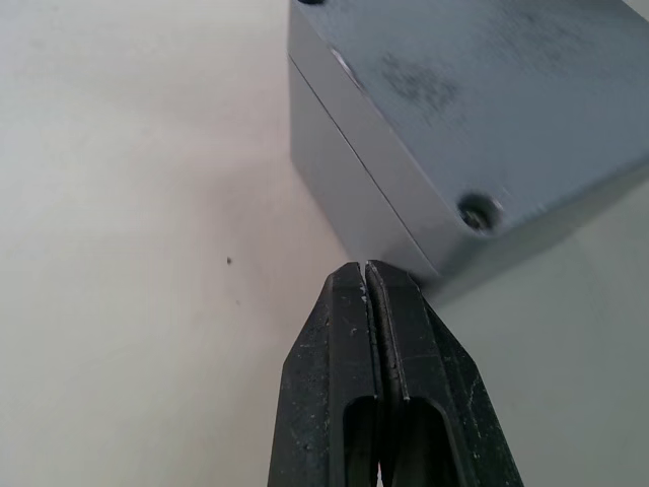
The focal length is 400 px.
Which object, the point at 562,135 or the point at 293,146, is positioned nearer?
the point at 562,135

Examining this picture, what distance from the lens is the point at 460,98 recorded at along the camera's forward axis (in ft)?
0.254

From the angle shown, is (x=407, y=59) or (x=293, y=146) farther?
(x=293, y=146)

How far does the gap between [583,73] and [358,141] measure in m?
0.051

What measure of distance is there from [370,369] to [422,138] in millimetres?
41

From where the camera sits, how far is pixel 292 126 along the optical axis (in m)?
0.111

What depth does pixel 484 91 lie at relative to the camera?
0.079m

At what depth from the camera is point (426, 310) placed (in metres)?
0.070

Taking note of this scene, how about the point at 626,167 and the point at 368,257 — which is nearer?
the point at 626,167

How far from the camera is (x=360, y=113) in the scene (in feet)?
0.251

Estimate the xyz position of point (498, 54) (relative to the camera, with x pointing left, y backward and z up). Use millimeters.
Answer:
(-38, -85, 41)

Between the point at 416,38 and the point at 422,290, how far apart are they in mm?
54

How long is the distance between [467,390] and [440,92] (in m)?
0.055

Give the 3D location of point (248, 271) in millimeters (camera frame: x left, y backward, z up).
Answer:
(23, -123, -9)

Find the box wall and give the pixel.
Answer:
(312, 133)

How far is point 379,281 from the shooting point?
0.077 meters

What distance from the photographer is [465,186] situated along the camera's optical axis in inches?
2.69

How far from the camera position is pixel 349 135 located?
8.4 centimetres
